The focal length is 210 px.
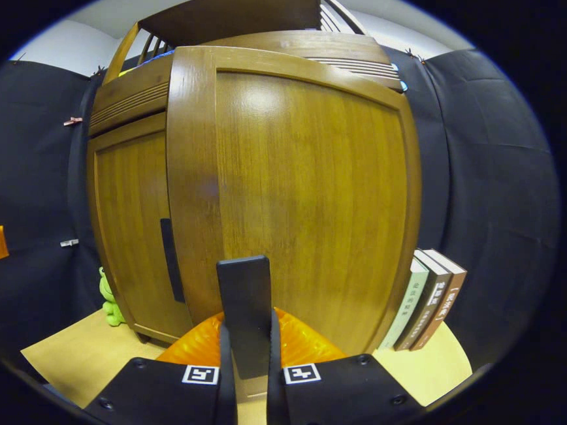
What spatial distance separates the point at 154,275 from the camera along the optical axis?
11.50 inches

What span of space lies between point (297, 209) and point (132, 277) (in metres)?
0.349

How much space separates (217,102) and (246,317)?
6.30 inches

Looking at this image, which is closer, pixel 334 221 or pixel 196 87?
pixel 196 87

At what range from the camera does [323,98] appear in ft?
0.517

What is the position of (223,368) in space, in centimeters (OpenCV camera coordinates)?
(-2.2, 7.7, 6.4)

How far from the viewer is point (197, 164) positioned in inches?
4.75

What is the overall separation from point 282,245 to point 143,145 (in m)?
0.269

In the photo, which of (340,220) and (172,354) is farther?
(340,220)

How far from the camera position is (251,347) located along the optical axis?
0.107 metres

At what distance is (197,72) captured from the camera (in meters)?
0.106

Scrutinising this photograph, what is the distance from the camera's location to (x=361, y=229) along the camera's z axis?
19.4cm

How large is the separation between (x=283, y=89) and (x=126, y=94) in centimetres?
31.3

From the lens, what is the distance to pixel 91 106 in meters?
0.575

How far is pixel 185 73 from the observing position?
10.1 cm

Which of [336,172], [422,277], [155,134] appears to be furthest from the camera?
[422,277]

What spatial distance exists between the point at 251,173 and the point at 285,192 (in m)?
0.031

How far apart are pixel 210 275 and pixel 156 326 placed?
38.7cm

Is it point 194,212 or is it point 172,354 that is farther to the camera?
point 194,212

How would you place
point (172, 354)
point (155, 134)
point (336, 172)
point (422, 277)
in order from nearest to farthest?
point (172, 354) → point (336, 172) → point (155, 134) → point (422, 277)

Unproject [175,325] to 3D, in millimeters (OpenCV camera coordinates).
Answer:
(-207, 261, 323)

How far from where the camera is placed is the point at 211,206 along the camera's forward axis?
0.419ft

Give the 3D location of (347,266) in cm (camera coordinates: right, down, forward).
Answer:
(6.4, 5.8, 19.3)
